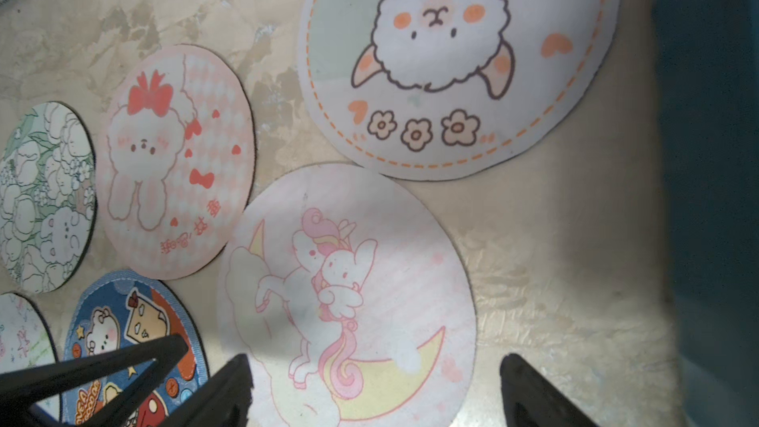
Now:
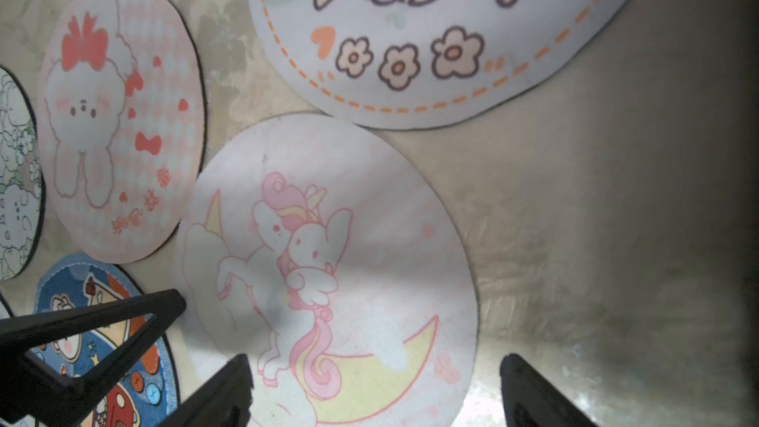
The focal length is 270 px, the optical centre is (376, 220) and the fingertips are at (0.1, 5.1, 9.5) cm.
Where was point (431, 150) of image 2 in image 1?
[440, 197]
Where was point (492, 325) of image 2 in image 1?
[487, 334]
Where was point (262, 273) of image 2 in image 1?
[297, 290]
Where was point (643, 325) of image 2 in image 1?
[599, 333]
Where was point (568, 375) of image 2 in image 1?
[546, 374]
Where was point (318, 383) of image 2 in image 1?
[343, 385]
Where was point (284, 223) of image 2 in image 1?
[319, 249]
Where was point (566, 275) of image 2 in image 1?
[542, 295]
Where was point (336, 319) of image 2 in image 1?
[360, 329]
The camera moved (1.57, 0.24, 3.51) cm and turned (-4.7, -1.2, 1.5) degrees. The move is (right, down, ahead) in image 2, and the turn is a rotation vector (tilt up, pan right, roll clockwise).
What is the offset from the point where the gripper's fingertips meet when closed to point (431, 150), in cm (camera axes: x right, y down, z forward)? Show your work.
Match in image 1: (440, 197)
Lens distortion: small, but non-square pixels can throw off triangulation
Depth ≈ 12.0 cm
Right of the camera ≈ 2.4 cm
Down from the camera ≈ -2.9 cm
Offset = (right, down, depth) - fingertips = (2.4, -2.9, 12.0) - (0.1, 5.1, 9.5) = (2.3, -8.0, 2.5) cm
Would closing now pinch that exact spot? no
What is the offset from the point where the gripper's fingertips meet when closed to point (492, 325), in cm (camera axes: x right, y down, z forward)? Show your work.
Match in image 1: (487, 334)
Lens distortion: small, but non-square pixels can throw off triangulation
Depth ≈ 11.4 cm
Right of the camera ≈ 4.9 cm
Down from the camera ≈ 4.2 cm
Offset = (right, down, depth) - fingertips = (4.9, 4.2, 11.4) - (0.1, 5.1, 9.5) = (4.8, -0.9, 1.9) cm
Would closing now pinch that exact spot? no
